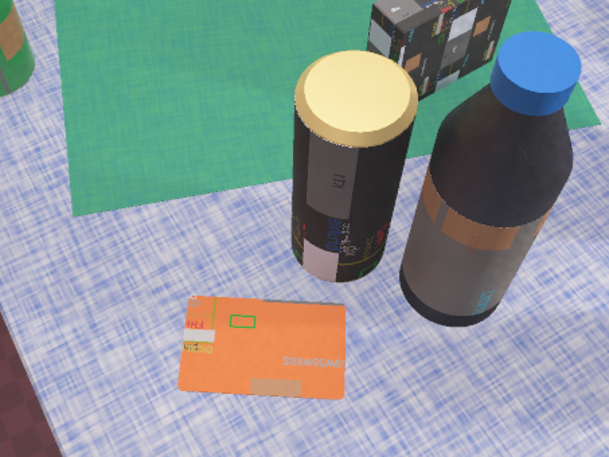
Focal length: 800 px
Looking through the camera, the can at [348, 160] is about 33.9 centimeters away.
The point at [335, 194] appears at a camera distance of 36.3 centimeters.
The distance from the camera to the point at [503, 225] is 33.9 centimeters.
Going straight from the point at [503, 225] to the can at [348, 160] covers 7.0 centimeters.
